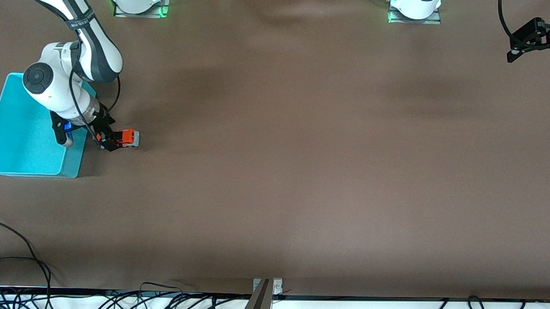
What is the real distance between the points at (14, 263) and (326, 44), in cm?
118.7
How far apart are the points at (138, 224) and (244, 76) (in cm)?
58.2
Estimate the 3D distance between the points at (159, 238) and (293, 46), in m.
0.770
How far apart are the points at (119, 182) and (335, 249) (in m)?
0.692
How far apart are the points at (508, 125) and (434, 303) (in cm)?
62.5
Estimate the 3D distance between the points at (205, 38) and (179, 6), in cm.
17.3
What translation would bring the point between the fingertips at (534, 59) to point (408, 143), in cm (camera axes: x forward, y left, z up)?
44.7, 6.3, -17.2
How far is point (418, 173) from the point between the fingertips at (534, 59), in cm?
49.4
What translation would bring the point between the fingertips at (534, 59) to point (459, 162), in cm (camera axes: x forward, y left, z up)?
42.9, -9.5, -23.1
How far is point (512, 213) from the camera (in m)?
1.028
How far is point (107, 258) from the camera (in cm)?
98.3
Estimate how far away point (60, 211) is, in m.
1.030
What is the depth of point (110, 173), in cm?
106.4
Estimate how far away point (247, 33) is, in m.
1.216
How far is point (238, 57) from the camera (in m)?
1.196
